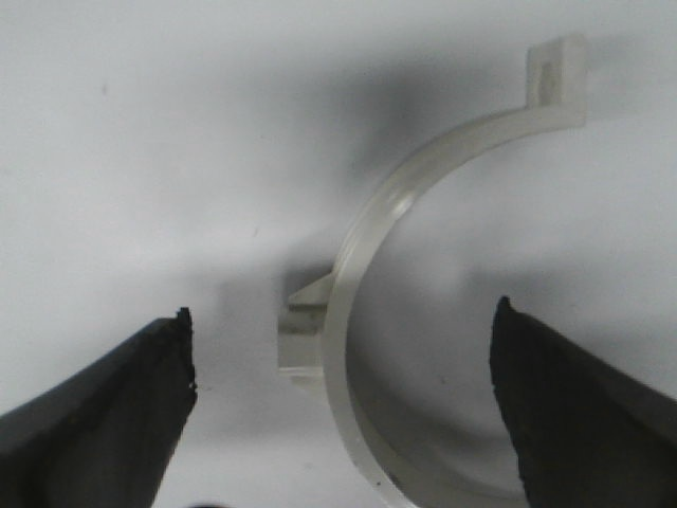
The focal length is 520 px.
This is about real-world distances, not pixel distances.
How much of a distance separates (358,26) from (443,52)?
23 mm

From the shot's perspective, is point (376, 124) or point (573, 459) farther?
point (376, 124)

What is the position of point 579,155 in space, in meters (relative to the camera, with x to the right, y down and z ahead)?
(0.065, -0.021, 0.143)

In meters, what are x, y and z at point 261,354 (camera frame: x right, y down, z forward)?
(-0.022, 0.035, 0.147)

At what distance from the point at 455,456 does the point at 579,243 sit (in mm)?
71

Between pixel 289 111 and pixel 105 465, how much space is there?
9.0cm

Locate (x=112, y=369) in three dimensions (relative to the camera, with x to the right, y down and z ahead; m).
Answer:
(-0.040, 0.024, 0.091)

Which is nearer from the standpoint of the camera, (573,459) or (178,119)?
(573,459)

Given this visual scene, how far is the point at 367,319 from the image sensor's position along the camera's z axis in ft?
0.469

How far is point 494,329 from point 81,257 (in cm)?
10.9

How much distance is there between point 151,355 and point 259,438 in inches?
2.42

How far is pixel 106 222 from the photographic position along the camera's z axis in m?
0.139

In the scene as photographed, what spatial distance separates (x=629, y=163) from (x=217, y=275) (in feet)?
0.385

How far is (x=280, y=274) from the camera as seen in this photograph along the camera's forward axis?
143 millimetres

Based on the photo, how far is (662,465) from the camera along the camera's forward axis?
6.8cm

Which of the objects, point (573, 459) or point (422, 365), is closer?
point (573, 459)

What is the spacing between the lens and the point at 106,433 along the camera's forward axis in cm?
8.3

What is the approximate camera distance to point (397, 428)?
14.9 centimetres

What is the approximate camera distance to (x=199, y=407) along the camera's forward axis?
0.148m

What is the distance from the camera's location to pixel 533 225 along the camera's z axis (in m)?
0.145

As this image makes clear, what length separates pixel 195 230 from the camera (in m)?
0.140
